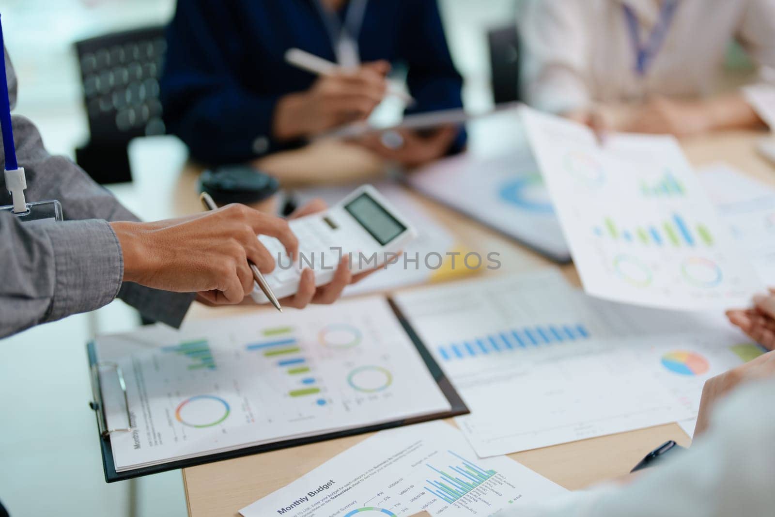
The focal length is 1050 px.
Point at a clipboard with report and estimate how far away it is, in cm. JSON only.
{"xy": [261, 386], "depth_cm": 84.1}
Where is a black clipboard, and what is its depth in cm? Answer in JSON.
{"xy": [266, 447], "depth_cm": 78.3}
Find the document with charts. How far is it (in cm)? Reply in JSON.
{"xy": [565, 358], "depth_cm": 88.3}
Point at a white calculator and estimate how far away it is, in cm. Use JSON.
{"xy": [337, 240], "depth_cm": 88.5}
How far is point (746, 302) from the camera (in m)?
0.910
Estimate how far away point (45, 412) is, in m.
1.385
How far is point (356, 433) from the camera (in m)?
0.799
